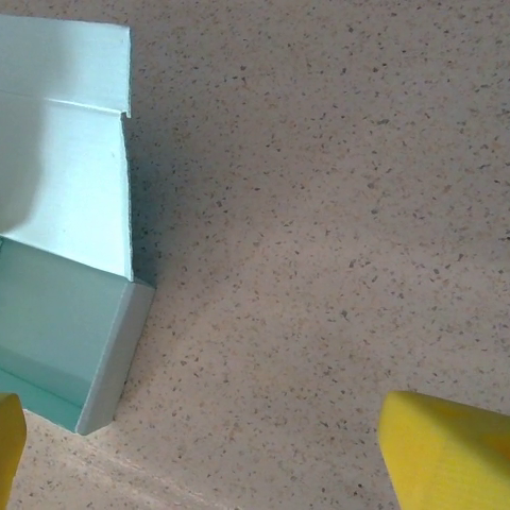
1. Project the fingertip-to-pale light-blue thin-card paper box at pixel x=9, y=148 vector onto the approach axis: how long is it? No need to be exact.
192mm
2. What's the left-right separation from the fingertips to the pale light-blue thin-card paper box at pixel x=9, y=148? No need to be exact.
117mm to the left
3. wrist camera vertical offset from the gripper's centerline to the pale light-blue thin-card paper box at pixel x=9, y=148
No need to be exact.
20mm up
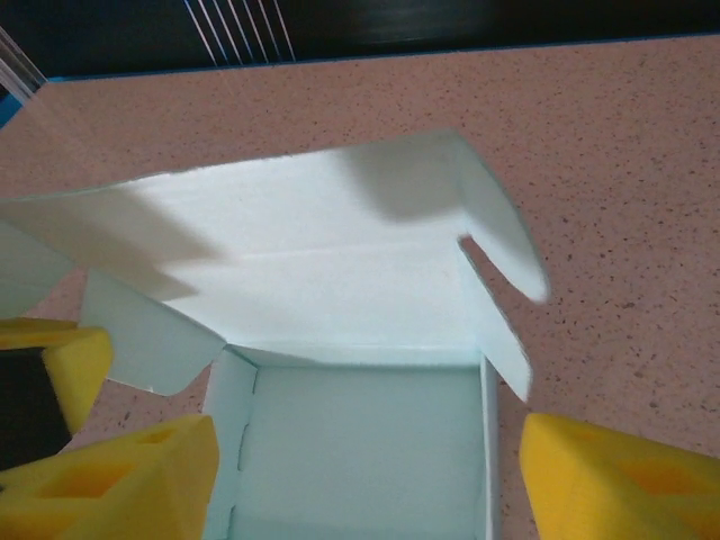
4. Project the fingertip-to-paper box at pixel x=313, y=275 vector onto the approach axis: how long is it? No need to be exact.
76mm
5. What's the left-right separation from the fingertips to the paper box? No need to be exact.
19mm to the left
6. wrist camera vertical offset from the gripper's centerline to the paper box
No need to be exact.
1mm up
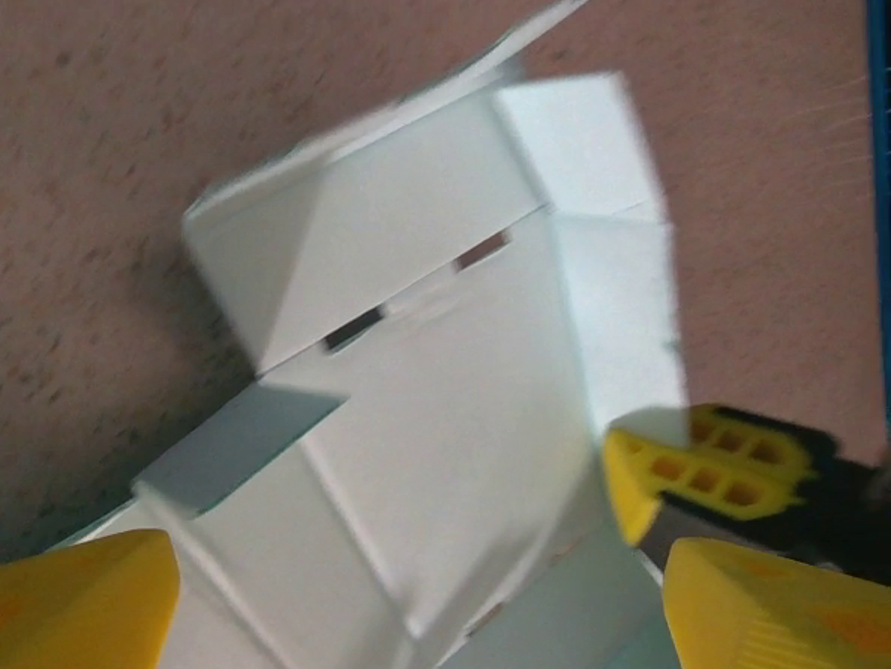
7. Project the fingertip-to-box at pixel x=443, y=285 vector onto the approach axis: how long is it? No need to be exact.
91mm
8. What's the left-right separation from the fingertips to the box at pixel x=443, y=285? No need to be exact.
6mm to the right
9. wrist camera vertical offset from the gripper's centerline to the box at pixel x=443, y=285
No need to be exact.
13mm up
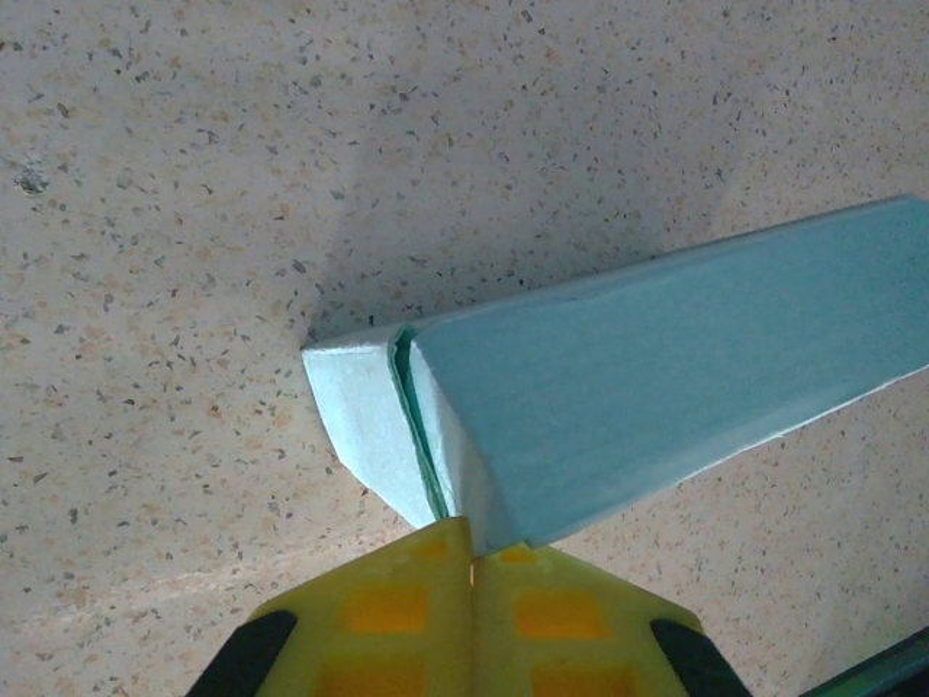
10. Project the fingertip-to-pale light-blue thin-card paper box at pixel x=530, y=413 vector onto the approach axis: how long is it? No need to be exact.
10mm
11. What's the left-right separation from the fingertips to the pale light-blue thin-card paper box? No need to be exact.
9mm to the right
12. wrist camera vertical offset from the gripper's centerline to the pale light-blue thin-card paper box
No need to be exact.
21mm up
